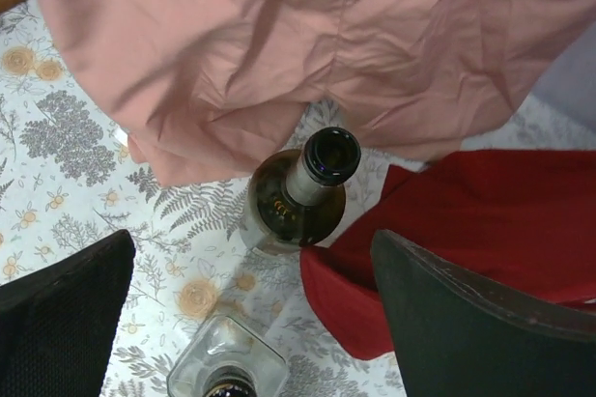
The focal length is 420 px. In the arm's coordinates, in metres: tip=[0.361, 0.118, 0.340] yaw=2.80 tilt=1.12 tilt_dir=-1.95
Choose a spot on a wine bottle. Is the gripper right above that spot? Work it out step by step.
Wine bottle: at (296, 193)
Where the gripper would land: (233, 275)
Offset right in the picture ~ 0.033 m
Offset up in the picture ~ 0.039 m
Picture right, in the arm's axes = (cos(yaw), sin(yaw)) = (cos(2.80), sin(2.80)) = (-0.942, 0.335)
Picture up, in the arm's axes = (-sin(yaw), cos(yaw)) = (-0.335, -0.942)
Move = offset right * picture right + offset up * picture up = 0.033 * (-0.942, 0.335) + 0.039 * (-0.335, -0.942) = (-0.044, -0.026) m
New position = tip + move = (0.361, 0.118) + (-0.044, -0.026) = (0.317, 0.092) m
Distance to move = sqrt((-0.044)**2 + (-0.026)**2) = 0.051 m
Lined up (within 0.02 m)? 0.051 >= 0.02, so no
